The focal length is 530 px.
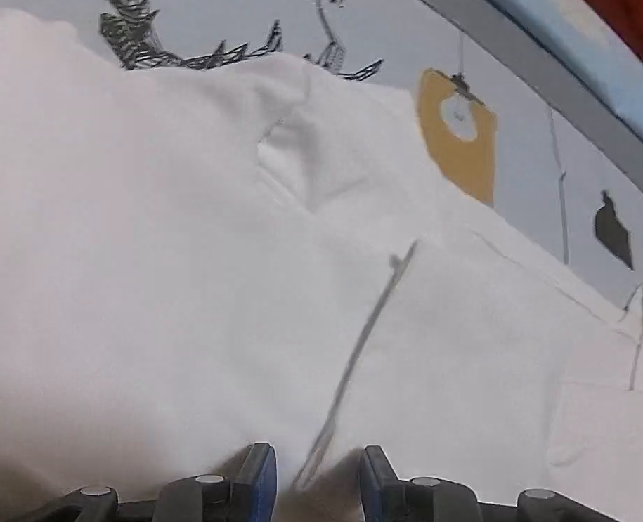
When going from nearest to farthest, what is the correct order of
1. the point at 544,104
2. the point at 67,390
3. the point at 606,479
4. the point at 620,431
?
the point at 67,390
the point at 606,479
the point at 620,431
the point at 544,104

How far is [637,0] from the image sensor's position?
537mm

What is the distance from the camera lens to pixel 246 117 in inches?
8.20

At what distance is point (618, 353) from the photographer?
0.30 metres

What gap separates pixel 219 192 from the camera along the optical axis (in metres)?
0.18

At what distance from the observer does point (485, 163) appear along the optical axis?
29.9 centimetres

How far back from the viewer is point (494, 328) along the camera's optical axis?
22.7cm

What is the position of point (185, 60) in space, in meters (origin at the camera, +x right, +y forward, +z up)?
(-0.059, 0.215, 0.090)

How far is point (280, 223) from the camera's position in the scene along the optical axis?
196mm

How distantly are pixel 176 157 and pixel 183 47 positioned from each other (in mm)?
73

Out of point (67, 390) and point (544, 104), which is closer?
point (67, 390)

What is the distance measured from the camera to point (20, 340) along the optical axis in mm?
117

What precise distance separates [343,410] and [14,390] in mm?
108

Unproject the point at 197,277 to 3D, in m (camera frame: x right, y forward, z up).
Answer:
(-0.040, 0.167, -0.005)

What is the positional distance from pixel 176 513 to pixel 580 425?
0.24m

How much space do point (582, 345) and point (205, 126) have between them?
0.792 ft

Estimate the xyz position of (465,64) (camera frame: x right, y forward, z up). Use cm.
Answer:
(9.9, 33.8, 14.0)

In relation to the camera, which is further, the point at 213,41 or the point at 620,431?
the point at 620,431

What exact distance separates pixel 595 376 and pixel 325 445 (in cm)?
20.2

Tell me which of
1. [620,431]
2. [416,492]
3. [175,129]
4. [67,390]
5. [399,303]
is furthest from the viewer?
[620,431]

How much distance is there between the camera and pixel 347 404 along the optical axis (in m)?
0.18

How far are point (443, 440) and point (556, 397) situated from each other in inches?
3.72

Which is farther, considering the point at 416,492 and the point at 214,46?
the point at 214,46
